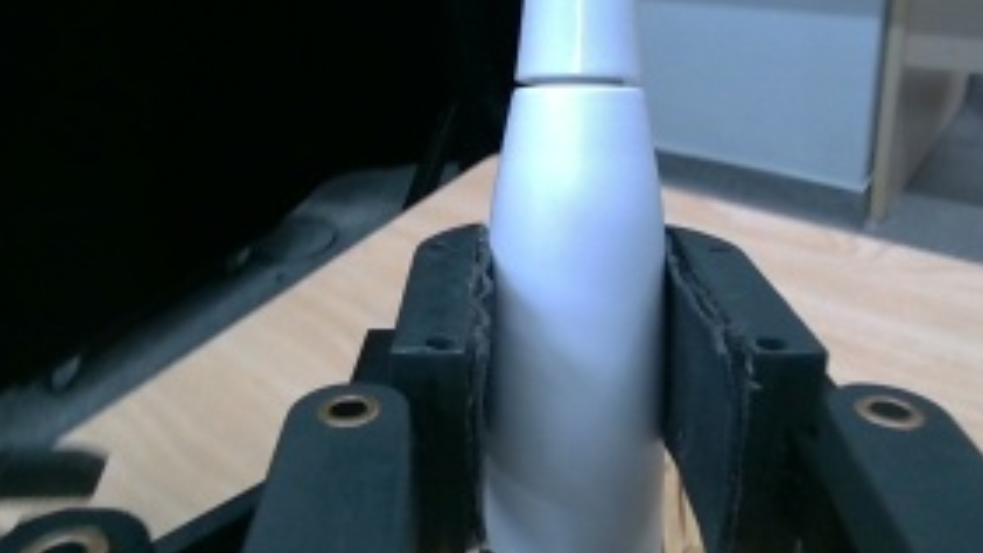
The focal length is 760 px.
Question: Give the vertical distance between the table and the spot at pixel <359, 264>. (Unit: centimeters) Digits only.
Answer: 0.0

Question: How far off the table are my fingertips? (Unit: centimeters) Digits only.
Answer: 21.2

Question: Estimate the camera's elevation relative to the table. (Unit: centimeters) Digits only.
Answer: 27.9

